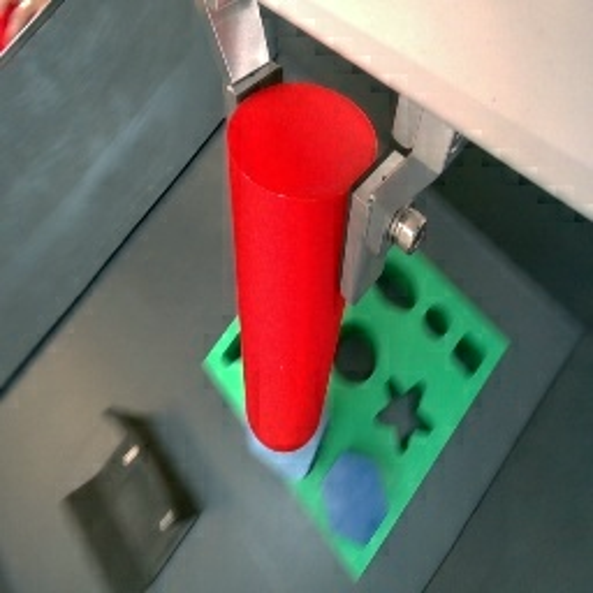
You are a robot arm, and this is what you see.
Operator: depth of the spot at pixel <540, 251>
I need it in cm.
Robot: 39.2 centimeters
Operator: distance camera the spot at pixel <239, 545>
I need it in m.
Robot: 0.405 meters
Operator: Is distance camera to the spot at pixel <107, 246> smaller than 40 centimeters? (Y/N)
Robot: N
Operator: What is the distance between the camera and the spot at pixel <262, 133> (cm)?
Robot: 12.2 centimeters
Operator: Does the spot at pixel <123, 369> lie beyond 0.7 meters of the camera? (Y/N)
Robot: N
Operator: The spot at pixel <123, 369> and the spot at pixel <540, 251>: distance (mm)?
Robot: 513 millimeters
